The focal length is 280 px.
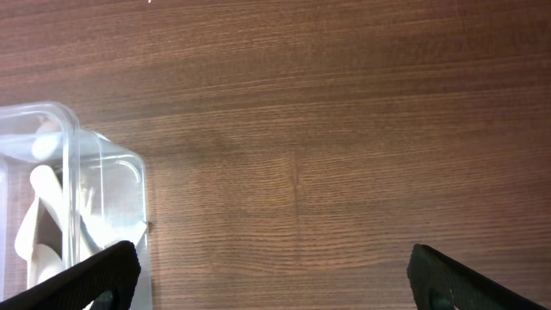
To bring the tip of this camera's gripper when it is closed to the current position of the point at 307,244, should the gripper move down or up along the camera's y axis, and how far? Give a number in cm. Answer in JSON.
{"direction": "down", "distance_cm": 4.0}

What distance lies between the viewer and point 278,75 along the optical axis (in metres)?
0.26

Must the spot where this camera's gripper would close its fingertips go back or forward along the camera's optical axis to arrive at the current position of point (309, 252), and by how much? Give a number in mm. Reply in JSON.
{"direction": "forward", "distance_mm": 136}

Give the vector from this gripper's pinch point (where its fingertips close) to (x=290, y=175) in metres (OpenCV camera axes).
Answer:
(0.016, -0.016, 0.149)

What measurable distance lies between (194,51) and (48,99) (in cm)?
15.5

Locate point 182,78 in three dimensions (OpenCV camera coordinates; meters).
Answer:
(-0.088, -0.073, 0.270)

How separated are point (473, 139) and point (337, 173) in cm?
11.9

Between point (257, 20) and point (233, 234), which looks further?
point (257, 20)

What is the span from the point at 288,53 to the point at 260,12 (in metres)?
0.05

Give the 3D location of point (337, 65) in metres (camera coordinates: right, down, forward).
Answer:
(0.060, -0.082, 0.259)

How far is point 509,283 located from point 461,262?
36 millimetres

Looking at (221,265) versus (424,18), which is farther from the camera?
(424,18)

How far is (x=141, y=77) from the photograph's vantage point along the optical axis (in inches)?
10.79

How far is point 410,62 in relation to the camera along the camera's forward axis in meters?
0.25

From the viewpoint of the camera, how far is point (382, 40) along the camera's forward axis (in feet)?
0.85

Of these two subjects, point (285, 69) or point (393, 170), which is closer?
point (393, 170)

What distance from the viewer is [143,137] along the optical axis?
0.26 m

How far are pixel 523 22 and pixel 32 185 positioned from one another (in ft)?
1.56

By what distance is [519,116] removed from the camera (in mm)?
237

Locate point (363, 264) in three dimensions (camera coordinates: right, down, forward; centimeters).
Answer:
(7.4, 9.0, 22.5)

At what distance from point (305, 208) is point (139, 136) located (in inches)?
6.58

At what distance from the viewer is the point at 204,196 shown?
247 mm

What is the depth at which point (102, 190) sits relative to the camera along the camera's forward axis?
0.25 meters

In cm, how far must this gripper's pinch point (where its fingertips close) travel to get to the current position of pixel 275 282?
15.1

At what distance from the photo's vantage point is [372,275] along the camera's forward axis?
0.732 ft
